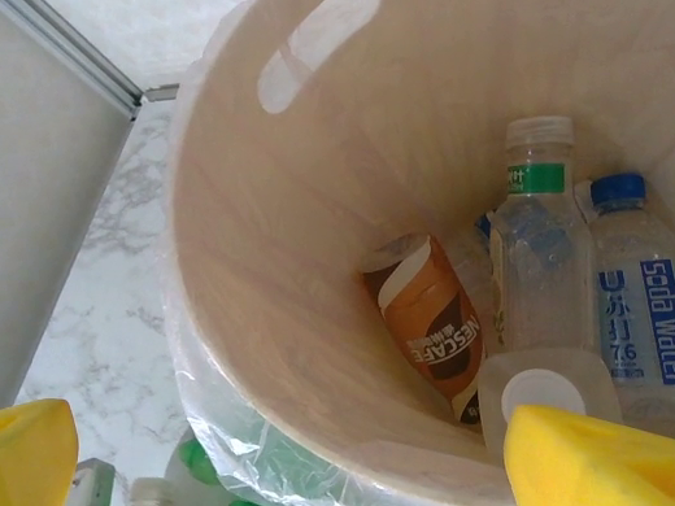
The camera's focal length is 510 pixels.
How far forward is the bin at (349, 101), measured from the fingertips along where the gripper points?
[1] 0.245 meters
[2] 0.388 meters
[3] 0.154 meters
1
Give the along-axis distance from the fingertip plane to the blue-capped bottle at (649, 326).
[1] 0.360 meters
[2] 0.191 meters
[3] 0.101 meters
[4] 0.680 meters
2
Determine if the blue-capped bottle at (649, 326) is positioned left of the end effector.
[1] Yes
[2] No
2
How much left-right adjustment before the fingers are lined up with the bin at (349, 101)?
[1] right 0.034 meters
[2] left 0.034 meters
1
